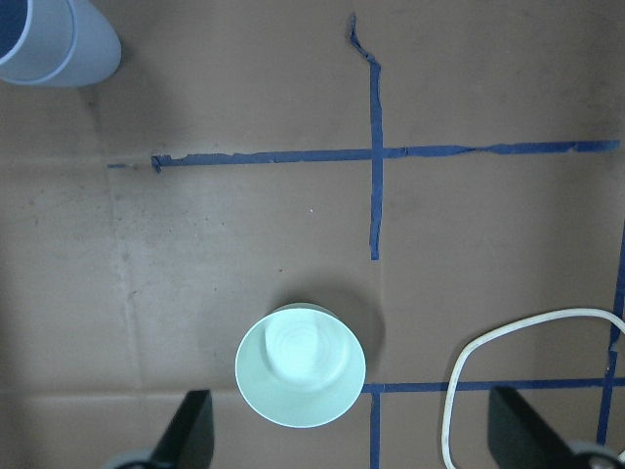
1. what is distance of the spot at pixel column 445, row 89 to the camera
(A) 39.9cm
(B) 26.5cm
A
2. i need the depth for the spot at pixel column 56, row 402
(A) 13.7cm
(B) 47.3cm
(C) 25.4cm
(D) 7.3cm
B
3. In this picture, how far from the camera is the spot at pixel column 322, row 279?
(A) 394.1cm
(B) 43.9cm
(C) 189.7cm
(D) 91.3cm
B
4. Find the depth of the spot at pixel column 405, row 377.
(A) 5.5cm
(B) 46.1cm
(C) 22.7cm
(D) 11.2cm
B
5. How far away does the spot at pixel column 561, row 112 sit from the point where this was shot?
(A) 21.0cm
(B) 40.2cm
B
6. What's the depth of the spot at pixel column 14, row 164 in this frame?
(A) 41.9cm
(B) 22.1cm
A
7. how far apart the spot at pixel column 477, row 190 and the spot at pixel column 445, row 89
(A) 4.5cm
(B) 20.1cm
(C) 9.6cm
C
